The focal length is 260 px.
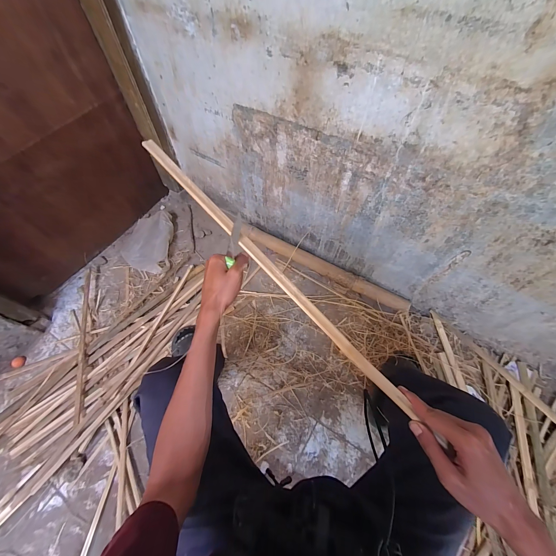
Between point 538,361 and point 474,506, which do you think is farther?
point 538,361

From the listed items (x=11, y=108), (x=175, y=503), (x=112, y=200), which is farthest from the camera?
(x=112, y=200)

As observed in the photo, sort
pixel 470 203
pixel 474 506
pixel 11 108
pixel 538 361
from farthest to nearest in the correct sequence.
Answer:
pixel 538 361
pixel 11 108
pixel 470 203
pixel 474 506

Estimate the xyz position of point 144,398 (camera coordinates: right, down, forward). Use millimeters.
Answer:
(-237, 215, 461)

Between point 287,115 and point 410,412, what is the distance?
0.808 m

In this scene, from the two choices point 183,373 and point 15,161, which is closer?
point 183,373

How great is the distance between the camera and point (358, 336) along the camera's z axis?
41.66 inches

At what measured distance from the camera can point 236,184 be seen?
116.1 cm

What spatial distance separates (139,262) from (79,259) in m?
0.288

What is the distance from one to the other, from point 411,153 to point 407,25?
0.254 meters

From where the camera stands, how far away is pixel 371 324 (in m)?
1.084

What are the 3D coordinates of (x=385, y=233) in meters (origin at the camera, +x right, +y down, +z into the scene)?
(0.381, -0.157, 0.914)

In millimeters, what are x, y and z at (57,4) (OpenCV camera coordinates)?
(-657, -815, 771)

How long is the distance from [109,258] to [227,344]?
0.758 m

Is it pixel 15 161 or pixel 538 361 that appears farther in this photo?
pixel 538 361

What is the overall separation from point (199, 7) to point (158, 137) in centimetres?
55.8

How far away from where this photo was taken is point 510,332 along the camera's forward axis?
3.141 ft

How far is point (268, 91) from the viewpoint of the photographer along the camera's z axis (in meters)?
0.749

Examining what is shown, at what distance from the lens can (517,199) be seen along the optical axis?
0.618 meters

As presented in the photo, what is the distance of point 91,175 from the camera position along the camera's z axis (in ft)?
3.572

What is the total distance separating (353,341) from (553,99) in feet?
2.732

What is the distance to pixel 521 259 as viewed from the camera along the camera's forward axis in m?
0.721

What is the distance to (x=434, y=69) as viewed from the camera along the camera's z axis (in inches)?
20.63
